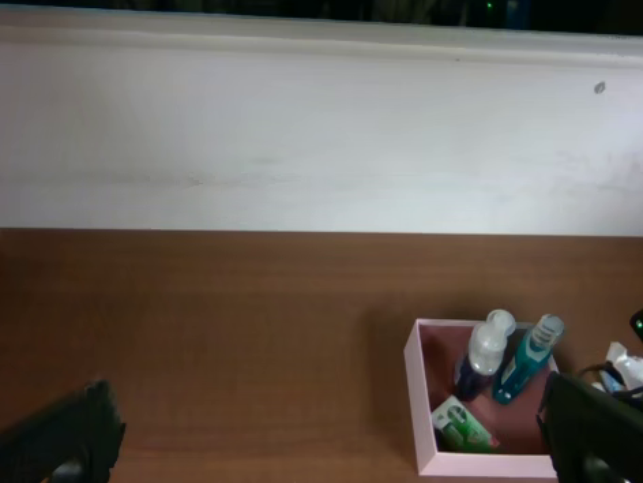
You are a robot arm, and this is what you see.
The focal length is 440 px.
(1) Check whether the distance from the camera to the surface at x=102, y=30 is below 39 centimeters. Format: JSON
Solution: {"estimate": false}
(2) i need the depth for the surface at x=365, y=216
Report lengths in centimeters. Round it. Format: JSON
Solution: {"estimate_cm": 86}
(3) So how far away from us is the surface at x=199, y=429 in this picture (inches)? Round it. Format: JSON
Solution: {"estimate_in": 24}
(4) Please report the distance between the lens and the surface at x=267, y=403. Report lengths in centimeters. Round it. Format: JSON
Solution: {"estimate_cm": 65}
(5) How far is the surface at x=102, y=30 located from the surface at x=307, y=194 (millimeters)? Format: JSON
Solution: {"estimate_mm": 396}
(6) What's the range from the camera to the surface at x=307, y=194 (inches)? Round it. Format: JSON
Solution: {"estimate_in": 32}
